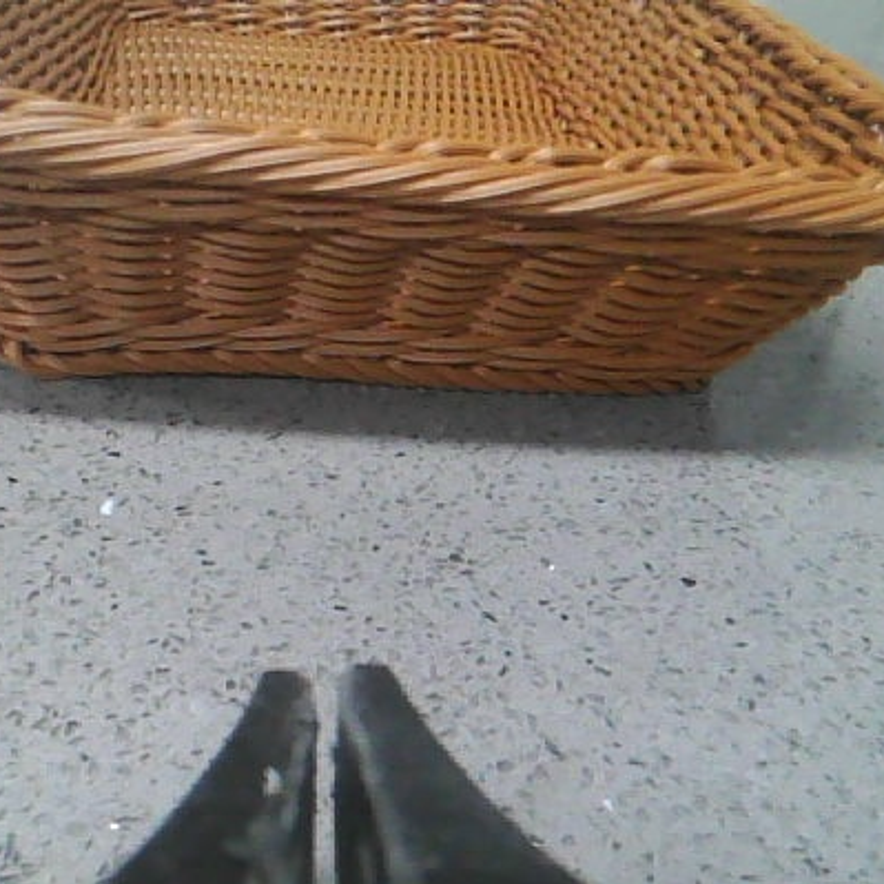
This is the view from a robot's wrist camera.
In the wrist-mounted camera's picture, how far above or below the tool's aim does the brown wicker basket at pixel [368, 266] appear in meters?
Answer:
up 0.036
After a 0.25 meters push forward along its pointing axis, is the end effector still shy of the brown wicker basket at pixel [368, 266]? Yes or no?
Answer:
No
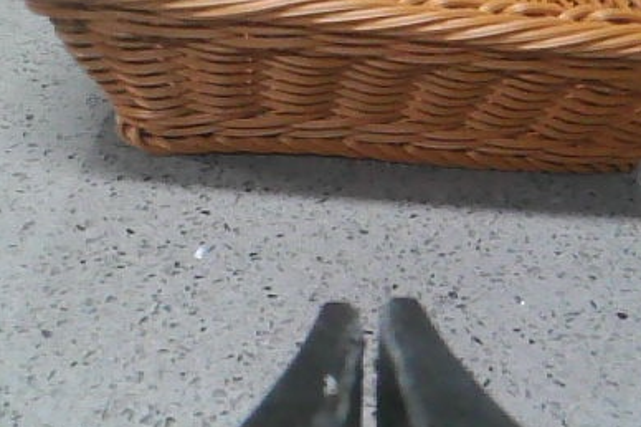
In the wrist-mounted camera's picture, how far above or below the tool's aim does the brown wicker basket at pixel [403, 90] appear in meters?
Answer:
up 0.010
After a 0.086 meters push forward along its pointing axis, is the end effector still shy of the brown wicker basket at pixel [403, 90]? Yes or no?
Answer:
Yes
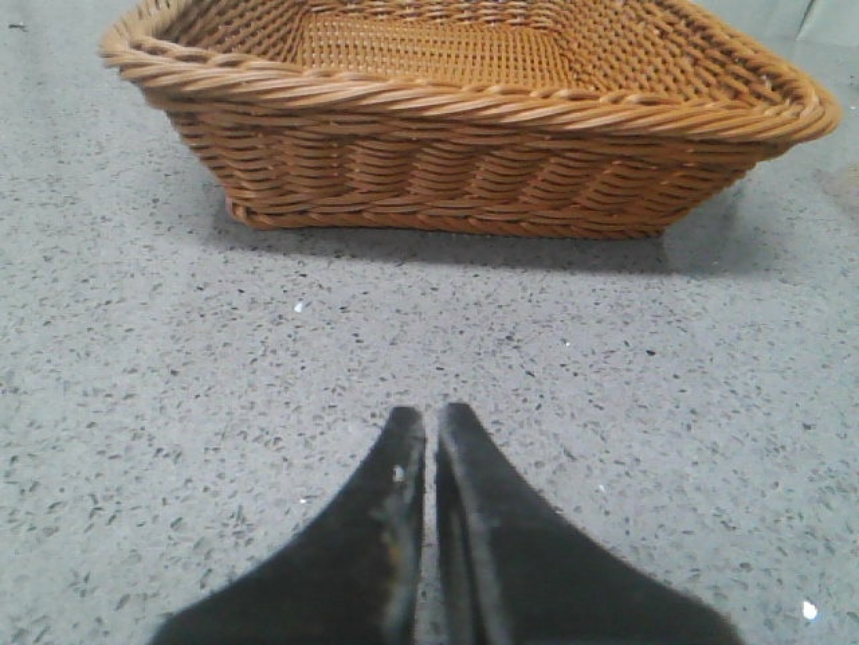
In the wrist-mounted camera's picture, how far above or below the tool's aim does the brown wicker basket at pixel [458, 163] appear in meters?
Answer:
up 0.035
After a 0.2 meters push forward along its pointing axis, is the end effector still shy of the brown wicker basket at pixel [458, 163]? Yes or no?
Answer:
No
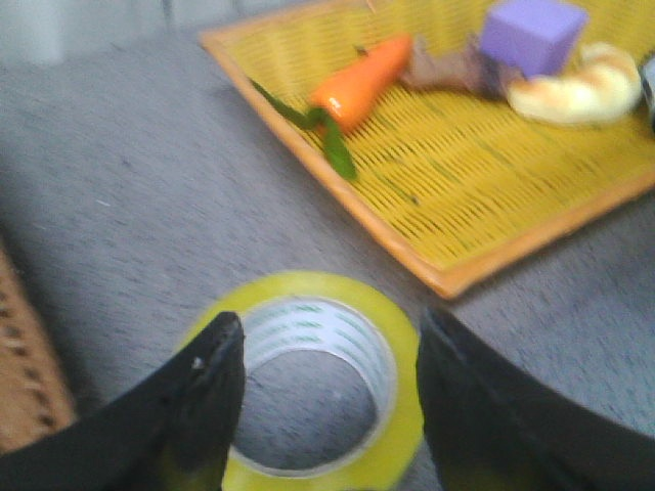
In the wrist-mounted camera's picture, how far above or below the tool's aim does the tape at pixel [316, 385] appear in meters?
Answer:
down 0.100
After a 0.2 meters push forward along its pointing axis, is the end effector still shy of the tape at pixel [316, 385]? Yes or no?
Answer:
No
